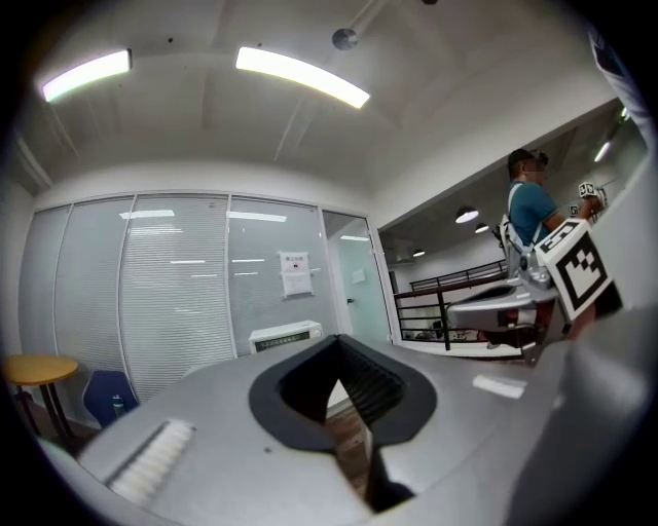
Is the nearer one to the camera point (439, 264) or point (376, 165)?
point (376, 165)

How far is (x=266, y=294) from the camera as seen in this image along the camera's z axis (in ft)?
4.536

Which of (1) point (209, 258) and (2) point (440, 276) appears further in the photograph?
(2) point (440, 276)

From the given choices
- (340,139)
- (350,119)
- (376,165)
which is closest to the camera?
(350,119)

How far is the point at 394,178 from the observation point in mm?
2147

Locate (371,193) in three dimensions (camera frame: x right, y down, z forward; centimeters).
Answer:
(73.1, -120.6, 256.3)

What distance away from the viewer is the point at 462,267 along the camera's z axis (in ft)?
16.044

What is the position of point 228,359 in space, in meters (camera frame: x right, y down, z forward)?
(-0.864, 0.833, 1.047)

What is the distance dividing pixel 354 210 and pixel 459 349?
96.33 inches

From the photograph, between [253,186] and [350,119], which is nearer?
[253,186]

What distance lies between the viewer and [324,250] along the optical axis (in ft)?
6.031

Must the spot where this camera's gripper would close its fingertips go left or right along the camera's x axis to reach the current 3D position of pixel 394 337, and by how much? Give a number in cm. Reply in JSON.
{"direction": "right", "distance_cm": 91.8}

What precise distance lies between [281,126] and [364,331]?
11.208 ft

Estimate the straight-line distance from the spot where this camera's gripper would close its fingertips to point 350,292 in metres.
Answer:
2.700

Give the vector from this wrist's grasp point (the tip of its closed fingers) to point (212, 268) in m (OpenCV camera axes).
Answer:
(-1.061, 0.011, 1.073)

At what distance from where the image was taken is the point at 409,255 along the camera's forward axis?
559.9 cm

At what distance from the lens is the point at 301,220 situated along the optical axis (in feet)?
5.902

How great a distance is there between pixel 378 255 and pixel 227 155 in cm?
249.1

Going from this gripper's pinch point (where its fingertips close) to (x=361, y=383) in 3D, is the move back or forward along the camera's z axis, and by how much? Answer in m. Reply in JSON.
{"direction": "back", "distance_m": 0.033}

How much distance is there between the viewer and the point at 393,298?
2.201m

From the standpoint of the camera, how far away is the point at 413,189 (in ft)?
6.184

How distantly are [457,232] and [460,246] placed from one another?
527 mm

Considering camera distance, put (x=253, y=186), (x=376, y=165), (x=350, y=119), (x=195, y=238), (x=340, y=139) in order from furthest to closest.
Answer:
(x=376, y=165) > (x=340, y=139) > (x=350, y=119) > (x=253, y=186) > (x=195, y=238)

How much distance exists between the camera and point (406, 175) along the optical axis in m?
1.962

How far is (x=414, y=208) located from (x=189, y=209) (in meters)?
2.653

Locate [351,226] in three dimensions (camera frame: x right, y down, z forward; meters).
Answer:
(0.314, -0.532, 2.299)

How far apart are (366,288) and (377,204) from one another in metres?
1.398
